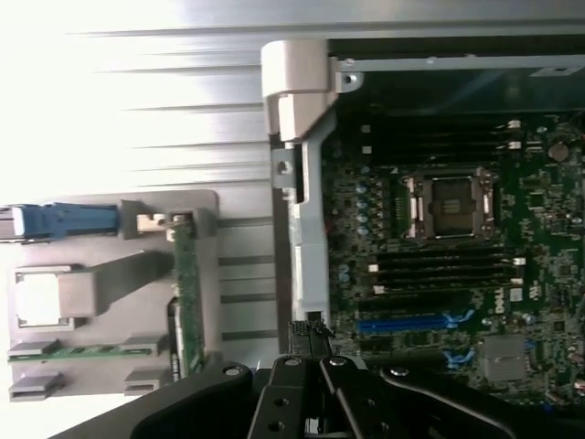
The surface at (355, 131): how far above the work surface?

about 1 inch

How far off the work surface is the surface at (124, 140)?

about 0 inches

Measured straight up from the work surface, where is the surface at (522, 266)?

about 1 inch

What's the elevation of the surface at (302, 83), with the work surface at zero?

about 7 inches

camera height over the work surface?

about 15 inches

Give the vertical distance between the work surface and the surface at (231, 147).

about 0 inches

